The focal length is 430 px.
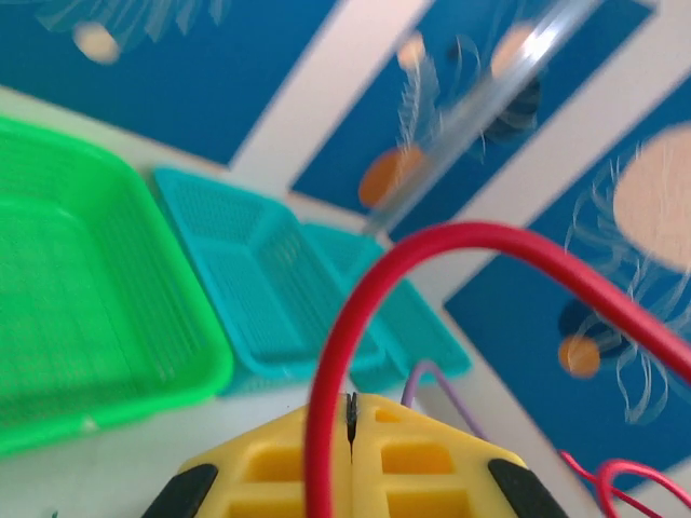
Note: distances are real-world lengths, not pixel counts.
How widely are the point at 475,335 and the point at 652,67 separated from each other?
1.770 feet

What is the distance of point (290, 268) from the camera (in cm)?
72.1

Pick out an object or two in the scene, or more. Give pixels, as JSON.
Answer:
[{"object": "red wire", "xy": [454, 240]}]

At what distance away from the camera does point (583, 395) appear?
681 mm

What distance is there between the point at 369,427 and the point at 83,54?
1.770ft

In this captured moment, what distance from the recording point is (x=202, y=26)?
19.48 inches

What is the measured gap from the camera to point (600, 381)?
67.0 centimetres

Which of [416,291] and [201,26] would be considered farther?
[416,291]

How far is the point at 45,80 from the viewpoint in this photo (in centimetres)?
45.4

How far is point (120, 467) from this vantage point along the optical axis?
0.369 meters

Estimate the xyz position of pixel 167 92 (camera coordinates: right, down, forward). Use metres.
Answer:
(-0.224, -0.209, 0.530)

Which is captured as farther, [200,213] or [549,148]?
[549,148]

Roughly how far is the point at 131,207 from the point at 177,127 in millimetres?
133

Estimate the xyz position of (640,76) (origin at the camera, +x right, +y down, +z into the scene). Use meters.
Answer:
(0.491, -0.304, 0.699)

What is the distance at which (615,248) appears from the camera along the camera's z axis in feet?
2.245

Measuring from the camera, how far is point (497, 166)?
82.9 centimetres

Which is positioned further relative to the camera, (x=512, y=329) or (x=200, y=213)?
(x=512, y=329)

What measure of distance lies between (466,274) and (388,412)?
0.789m
